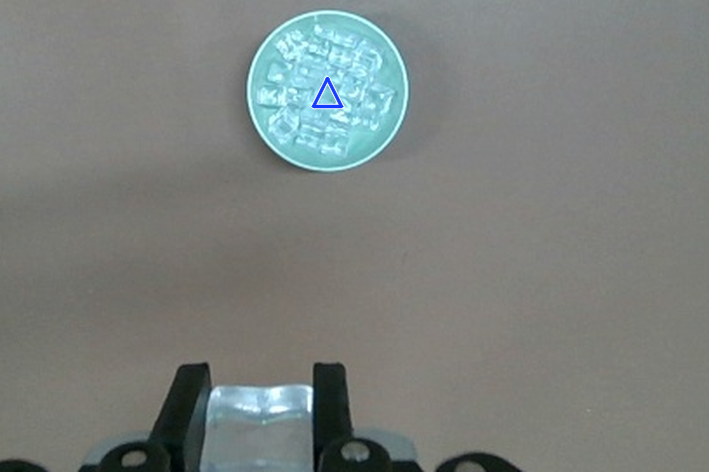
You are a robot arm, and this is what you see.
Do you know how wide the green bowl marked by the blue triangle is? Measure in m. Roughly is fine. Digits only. 0.14
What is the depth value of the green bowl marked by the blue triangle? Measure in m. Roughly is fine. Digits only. 0.58
